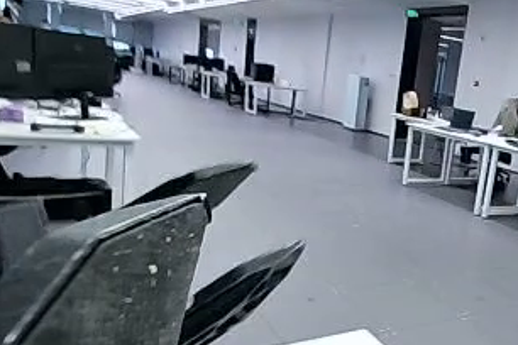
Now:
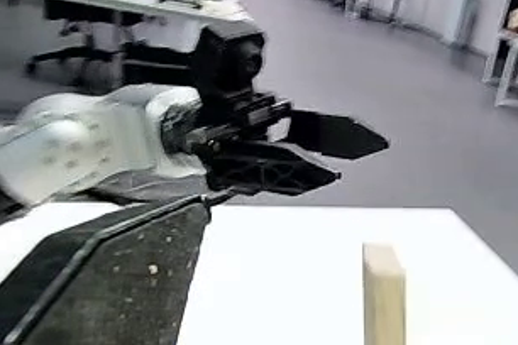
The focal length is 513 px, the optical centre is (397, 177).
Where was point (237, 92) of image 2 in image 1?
hidden
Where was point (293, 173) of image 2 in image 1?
moved
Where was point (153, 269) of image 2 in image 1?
on the gripper
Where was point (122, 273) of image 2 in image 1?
on the gripper
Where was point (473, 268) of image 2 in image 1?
out of view
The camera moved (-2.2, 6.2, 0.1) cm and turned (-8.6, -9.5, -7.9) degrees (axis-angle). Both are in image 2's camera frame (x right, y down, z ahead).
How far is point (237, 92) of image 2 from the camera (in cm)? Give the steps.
Match in image 1: hidden, so can't triangulate
Depth by eye ≈ 36.3 cm
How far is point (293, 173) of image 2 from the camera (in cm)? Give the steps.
Match in image 1: it moved, so can't triangulate
Depth by eye ≈ 35.3 cm
